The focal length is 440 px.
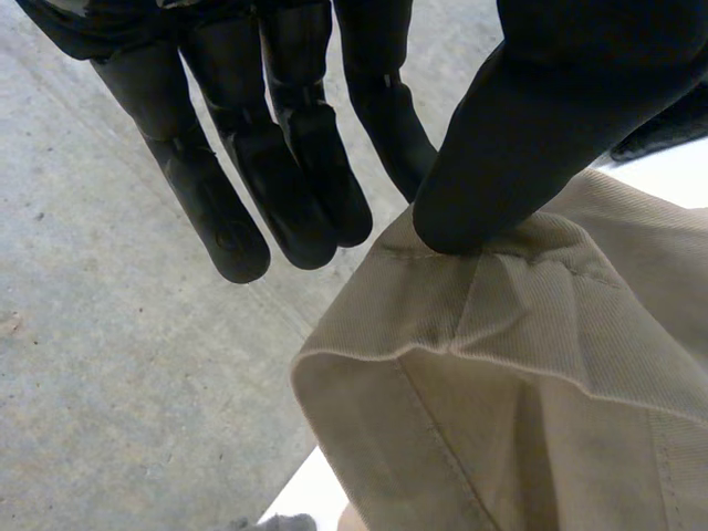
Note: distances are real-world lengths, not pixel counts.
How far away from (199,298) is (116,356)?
0.13 m

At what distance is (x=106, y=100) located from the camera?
1.983 ft

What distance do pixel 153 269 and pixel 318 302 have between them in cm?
24.2

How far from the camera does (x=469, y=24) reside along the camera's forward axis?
2.895 ft

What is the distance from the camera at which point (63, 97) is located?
0.58m

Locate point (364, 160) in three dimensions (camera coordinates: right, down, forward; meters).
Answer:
(0.016, -0.186, 0.746)

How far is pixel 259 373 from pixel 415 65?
62.1cm

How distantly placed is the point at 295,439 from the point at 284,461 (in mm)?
34

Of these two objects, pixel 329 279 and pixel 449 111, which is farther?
pixel 449 111

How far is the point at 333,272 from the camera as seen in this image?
69.8 centimetres

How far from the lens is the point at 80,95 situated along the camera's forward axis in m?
0.59

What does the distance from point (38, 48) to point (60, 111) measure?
9.0cm

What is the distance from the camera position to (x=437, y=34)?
0.85 meters

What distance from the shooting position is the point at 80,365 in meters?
0.55

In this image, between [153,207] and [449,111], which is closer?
[153,207]

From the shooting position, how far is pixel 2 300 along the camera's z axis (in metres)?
0.53

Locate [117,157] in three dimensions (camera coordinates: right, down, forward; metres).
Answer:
(-0.330, -0.155, 0.600)

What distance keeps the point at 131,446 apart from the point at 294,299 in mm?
291

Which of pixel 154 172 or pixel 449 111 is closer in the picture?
pixel 154 172

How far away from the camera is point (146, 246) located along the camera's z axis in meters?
0.60

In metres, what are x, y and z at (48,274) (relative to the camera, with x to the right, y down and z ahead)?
(-0.392, 0.007, 0.549)
